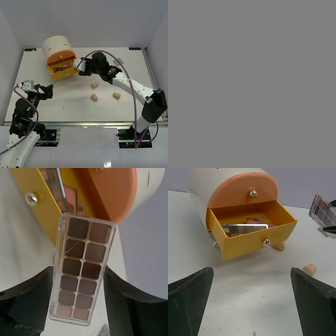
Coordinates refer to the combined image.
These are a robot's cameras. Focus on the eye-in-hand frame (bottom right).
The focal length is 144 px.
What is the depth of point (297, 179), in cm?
66.9
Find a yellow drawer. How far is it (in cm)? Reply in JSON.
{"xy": [248, 243], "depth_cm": 34.9}
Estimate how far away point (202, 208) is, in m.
0.37
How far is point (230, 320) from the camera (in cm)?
36.2
